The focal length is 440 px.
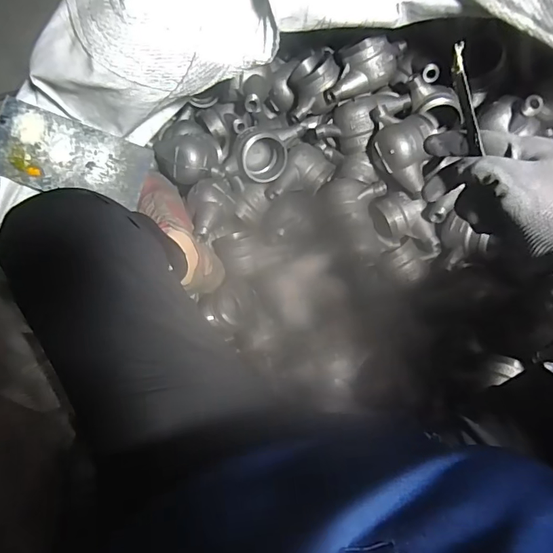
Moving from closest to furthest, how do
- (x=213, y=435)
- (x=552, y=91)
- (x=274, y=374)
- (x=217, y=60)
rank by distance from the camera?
1. (x=213, y=435)
2. (x=217, y=60)
3. (x=274, y=374)
4. (x=552, y=91)

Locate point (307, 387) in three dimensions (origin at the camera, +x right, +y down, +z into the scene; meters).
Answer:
(0.043, 0.164, 0.643)

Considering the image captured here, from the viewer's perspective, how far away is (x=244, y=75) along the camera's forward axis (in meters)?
0.760

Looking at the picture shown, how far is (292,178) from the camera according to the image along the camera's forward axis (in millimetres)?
749

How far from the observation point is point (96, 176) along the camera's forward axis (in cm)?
65.5

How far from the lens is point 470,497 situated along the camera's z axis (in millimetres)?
222

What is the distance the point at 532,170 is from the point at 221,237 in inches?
20.77

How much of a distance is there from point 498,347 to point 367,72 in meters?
0.478

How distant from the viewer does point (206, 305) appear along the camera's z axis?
733mm

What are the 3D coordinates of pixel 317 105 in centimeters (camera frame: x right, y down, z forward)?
(6.9, -29.6, 78.7)

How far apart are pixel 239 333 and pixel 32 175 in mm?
397

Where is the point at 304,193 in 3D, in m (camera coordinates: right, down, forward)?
(0.045, -0.140, 0.760)

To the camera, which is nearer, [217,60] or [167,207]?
[217,60]

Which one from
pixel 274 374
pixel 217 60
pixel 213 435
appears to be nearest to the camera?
pixel 213 435

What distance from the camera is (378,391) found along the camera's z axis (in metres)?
0.629

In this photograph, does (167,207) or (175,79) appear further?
(167,207)

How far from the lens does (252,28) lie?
583 millimetres

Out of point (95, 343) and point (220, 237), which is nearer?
point (95, 343)

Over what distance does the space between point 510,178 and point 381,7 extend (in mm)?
427

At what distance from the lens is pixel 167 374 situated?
37.4 centimetres

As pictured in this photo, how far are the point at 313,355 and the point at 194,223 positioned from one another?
0.281 meters

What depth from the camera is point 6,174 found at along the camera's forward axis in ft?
2.045

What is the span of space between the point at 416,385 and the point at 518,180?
1.333 ft
